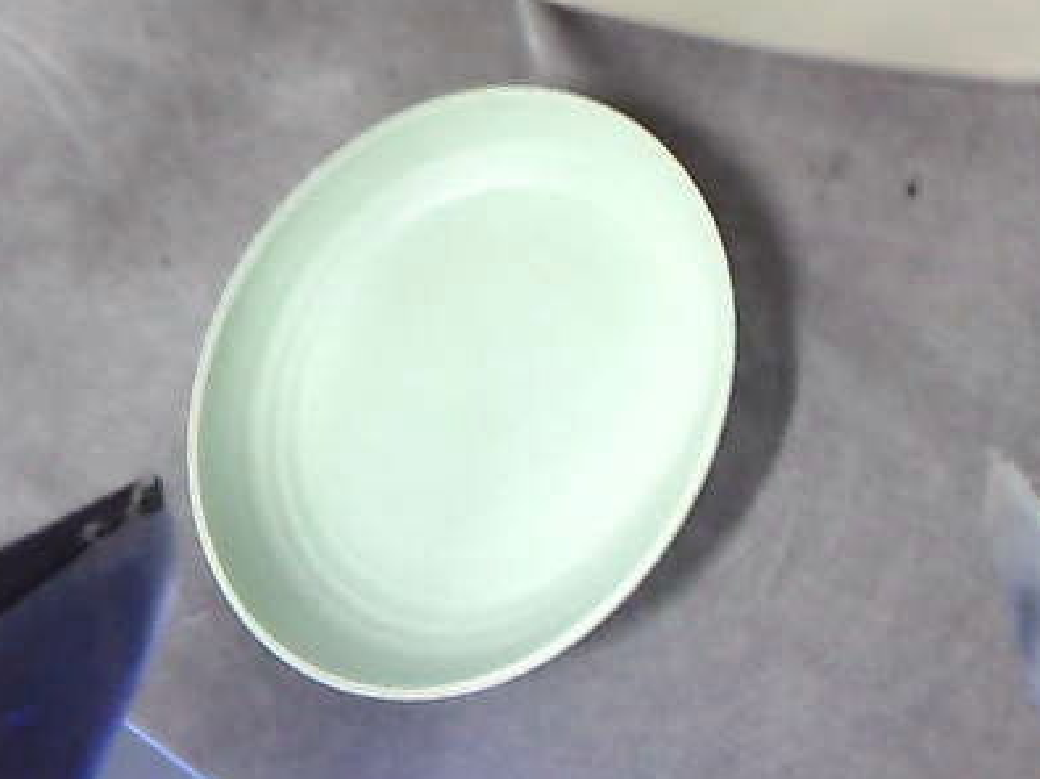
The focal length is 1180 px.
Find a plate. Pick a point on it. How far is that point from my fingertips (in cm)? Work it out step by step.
Where the fingertips would meet: pixel (591, 509), depth ≈ 13.4 cm
Plate: pixel (469, 364), depth ≈ 39.3 cm
Forward = object depth - fingertip depth = 39.3 - 13.4 = 25.9 cm
Right of the fingertips ≈ -4.1 cm
Down from the fingertips ≈ 0.2 cm
Total distance = √(forward² + right² + down²) = √(25.9² + (-4.1)² + 0.2²) = 26.2 cm
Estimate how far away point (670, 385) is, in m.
0.357
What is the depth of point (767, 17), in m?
0.354
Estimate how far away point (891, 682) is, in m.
0.310
